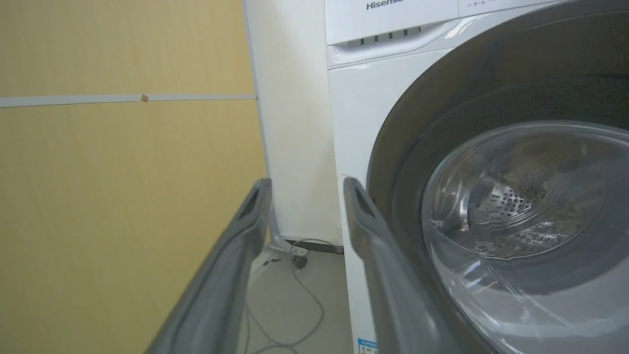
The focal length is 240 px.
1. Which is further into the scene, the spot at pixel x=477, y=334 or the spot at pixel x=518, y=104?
My answer is the spot at pixel x=477, y=334.
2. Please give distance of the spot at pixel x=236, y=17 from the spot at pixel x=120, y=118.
~62.7 centimetres
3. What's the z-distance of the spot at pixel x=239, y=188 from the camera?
The spot at pixel x=239, y=188 sits about 100.7 centimetres away.
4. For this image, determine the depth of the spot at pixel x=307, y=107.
103.7 centimetres or so.
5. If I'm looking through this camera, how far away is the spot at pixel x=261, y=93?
The camera is 109.9 centimetres from the spot at pixel x=261, y=93.
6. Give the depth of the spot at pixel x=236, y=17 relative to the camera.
Depth: 96.1 centimetres.
